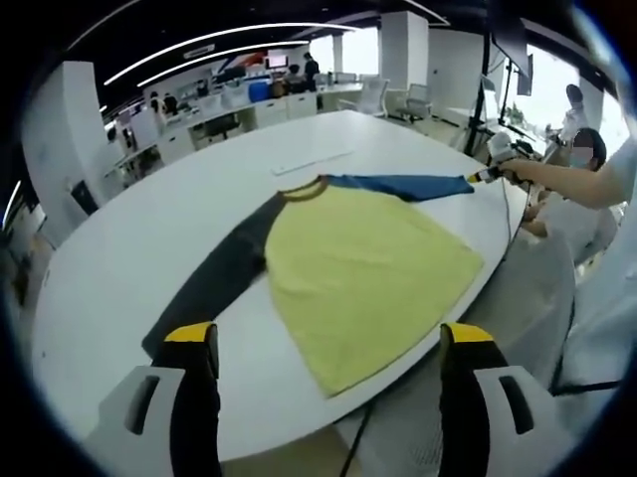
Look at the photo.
What distance is there between the spot at pixel column 230, row 198 and the spot at pixel column 262, row 337? (Unit: m) Answer: Approximately 0.400 m.
Which has more distance from the camera: the spot at pixel column 230, row 198 or the spot at pixel column 481, row 267? Answer: The spot at pixel column 230, row 198.
Where along the depth axis is the spot at pixel column 352, row 219, counting from the camera? (Unit: m) Answer: Roughly 0.439 m.
Could you estimate how far the spot at pixel column 262, row 337 is from the camera? (Unit: m) Answer: Estimated at 0.268 m.
How far away from the viewer does the spot at pixel column 309, row 83 sit? (Unit: m) Answer: 2.206 m from the camera.
